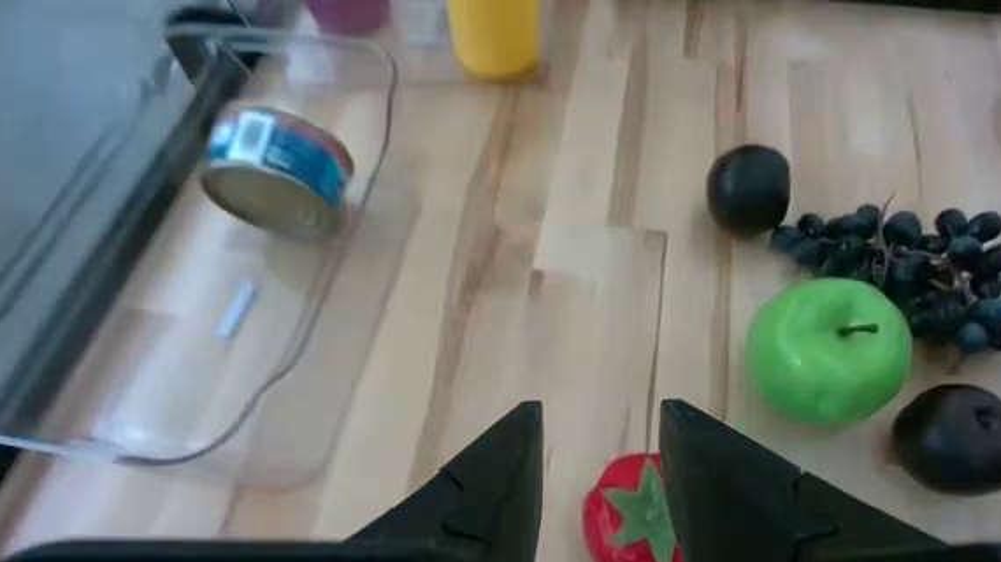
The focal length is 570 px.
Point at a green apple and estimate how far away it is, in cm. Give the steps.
Position in the image: (826, 350)
Opposite edges: (828, 278), (828, 424)
Size in pixels = 424 - 278 = 146 px
True size ≈ 7.5 cm
Depth = focal length * true size / size in pixels = 570 * 7.5 / 146 = 29.3 cm
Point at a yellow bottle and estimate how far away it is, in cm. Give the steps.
Position in the image: (496, 28)
Opposite edges: (453, 39), (538, 39)
Size in pixels = 538 - 453 = 85 px
True size ≈ 6.6 cm
Depth = focal length * true size / size in pixels = 570 * 6.6 / 85 = 44.3 cm
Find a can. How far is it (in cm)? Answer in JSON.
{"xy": [276, 174], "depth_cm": 32.7}
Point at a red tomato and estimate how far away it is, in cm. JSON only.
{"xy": [627, 525], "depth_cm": 24.8}
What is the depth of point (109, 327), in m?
0.366
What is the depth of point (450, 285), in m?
0.377
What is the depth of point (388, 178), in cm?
42.2
